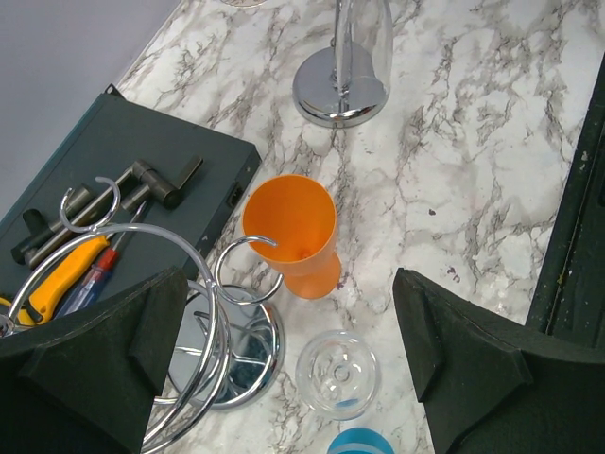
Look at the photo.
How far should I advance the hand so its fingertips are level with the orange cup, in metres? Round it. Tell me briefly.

Approximately 0.18 meters.

